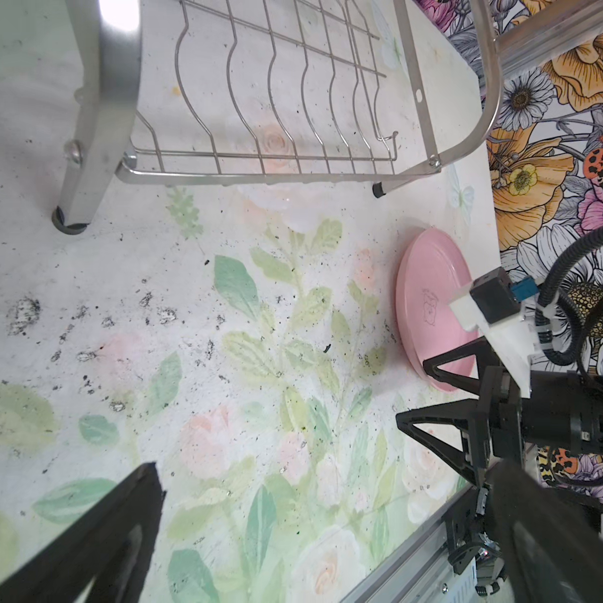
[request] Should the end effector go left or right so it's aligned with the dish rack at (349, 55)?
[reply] Right.
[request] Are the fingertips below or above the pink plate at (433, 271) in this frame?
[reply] Below.
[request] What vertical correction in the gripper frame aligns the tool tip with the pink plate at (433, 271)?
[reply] Down 10.3 cm.
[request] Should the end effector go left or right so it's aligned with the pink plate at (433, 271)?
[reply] Right.
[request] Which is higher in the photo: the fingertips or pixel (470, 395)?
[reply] Pixel (470, 395).
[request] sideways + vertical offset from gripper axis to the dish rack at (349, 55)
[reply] Right 2.9 cm, up 14.0 cm.
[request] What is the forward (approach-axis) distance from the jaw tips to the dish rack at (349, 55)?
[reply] 41.2 cm.
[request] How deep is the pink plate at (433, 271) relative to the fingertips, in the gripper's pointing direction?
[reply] 37.4 cm.
